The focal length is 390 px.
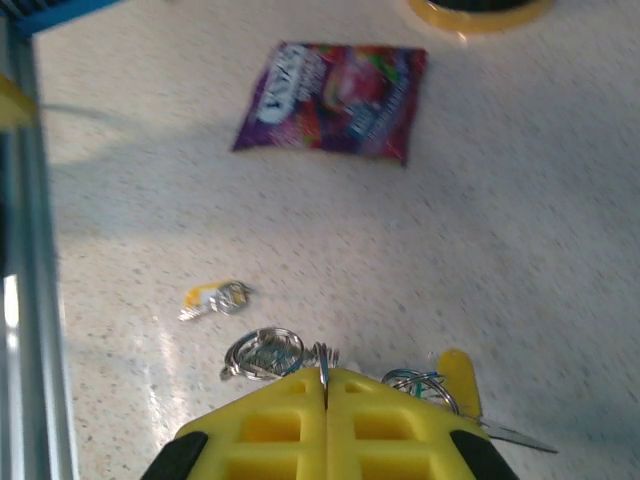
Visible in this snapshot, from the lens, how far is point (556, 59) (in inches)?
14.51

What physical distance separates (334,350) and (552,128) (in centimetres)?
26.6

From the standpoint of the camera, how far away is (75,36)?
49.5 centimetres

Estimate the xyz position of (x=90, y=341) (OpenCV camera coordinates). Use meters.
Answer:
(-0.184, 0.078, 0.309)

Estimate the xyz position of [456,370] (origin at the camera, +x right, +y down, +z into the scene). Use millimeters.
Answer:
(91, 85, 262)

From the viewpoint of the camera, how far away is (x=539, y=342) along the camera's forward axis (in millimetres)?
264

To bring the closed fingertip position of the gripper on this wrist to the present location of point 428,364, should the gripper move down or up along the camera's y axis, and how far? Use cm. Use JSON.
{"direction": "down", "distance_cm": 4.8}

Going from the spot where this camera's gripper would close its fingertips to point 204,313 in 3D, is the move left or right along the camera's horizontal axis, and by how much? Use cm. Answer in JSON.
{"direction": "left", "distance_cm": 9.3}

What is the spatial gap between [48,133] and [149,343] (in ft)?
0.932

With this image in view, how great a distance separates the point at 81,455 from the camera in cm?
27.3

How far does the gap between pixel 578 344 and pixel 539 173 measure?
13.9 cm

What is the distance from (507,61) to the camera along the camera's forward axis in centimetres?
37.6

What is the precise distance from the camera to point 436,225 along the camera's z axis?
1.022 feet

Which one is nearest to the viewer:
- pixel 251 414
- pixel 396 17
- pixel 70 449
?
pixel 251 414

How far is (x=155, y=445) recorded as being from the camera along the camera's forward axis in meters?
0.269

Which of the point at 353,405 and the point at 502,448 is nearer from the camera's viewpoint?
the point at 353,405

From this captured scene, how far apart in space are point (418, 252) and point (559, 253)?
0.337ft

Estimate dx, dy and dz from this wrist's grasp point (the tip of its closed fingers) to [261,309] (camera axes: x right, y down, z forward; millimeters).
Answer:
(-48, 16, 209)

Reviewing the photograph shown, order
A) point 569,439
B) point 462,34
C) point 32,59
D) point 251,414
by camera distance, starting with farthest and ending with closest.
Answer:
point 32,59 > point 462,34 > point 569,439 > point 251,414

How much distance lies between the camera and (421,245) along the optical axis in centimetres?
30.6

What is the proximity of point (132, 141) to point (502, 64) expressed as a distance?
37.6cm

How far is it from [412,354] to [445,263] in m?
0.074

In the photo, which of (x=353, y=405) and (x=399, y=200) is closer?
(x=353, y=405)

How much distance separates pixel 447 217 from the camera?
313 mm

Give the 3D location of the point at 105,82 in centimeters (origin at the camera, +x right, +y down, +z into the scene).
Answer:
(-24.9, -18.6, 44.6)

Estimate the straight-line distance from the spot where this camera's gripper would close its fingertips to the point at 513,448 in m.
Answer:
0.209

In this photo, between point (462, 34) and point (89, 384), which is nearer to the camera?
point (89, 384)
